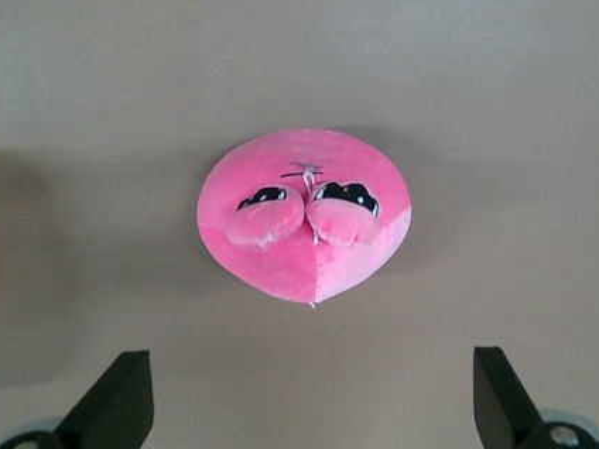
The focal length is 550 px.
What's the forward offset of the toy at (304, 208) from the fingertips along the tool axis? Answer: 23.6 centimetres
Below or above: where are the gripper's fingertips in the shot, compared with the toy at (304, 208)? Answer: Below
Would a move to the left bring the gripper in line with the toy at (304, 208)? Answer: Yes
